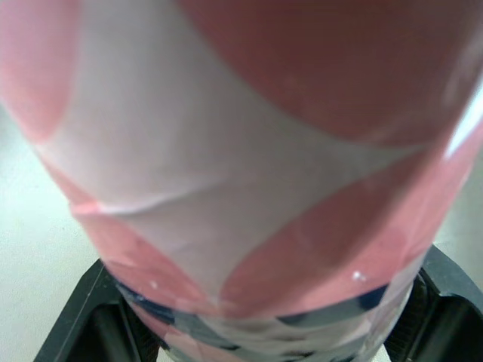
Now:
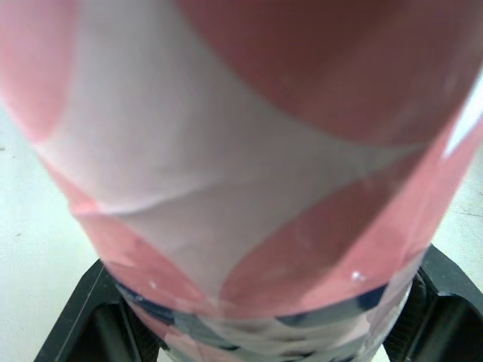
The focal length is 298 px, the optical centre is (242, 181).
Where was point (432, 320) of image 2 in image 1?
on the gripper
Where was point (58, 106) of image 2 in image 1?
moved
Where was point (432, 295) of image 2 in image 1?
on the gripper
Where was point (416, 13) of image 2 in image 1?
out of view
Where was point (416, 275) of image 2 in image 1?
on the gripper
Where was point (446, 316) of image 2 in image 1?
on the gripper
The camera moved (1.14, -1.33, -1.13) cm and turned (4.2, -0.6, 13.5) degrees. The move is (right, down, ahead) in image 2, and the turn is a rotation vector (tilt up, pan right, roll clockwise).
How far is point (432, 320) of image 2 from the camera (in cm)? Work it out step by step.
Same point in image 1: it moves with the camera, so can't triangulate
Depth by eye: about 6.2 cm
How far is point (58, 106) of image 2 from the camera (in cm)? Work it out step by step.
Same point in image 1: it moved, so can't triangulate
Depth by eye: about 6.5 cm
